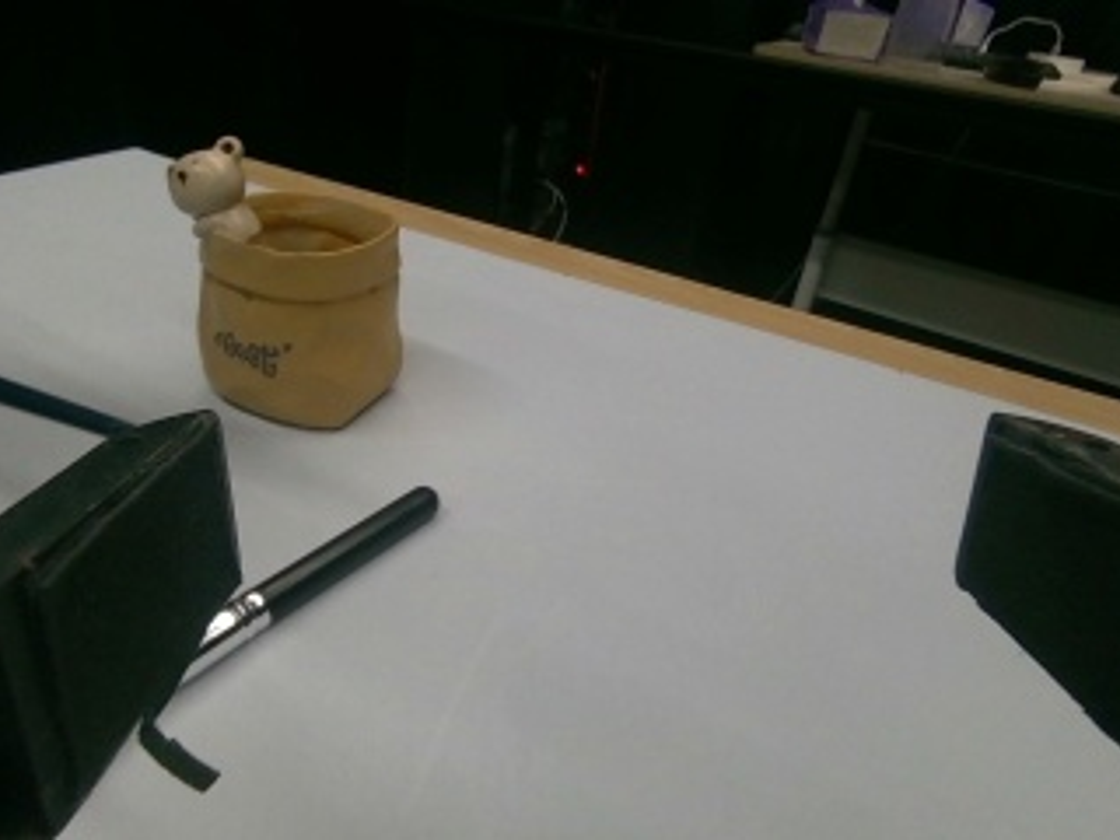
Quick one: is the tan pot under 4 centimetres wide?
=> no
